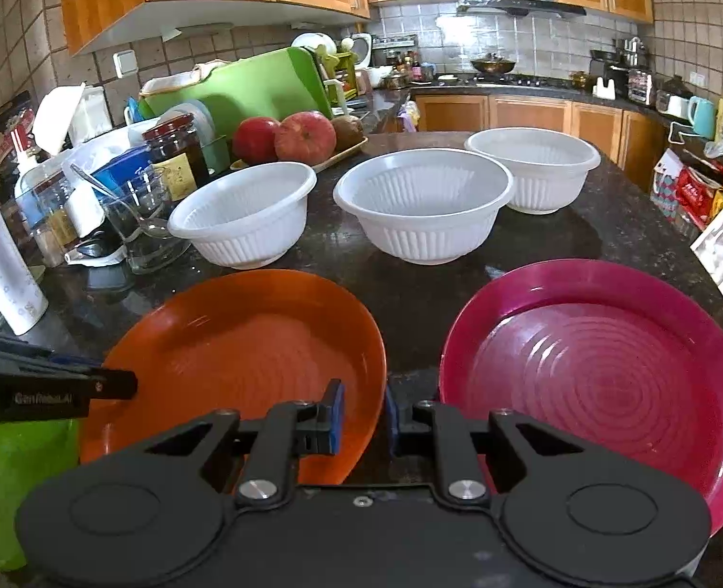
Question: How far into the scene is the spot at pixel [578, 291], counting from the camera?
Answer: 19.7 centimetres.

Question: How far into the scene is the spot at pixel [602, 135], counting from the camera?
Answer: 191.7 centimetres.

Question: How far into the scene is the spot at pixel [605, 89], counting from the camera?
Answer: 176.9 centimetres.

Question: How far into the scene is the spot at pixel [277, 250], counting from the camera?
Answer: 26.8 centimetres.

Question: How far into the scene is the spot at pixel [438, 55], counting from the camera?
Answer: 239.7 centimetres.

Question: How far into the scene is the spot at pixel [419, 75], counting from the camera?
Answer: 226.3 centimetres.

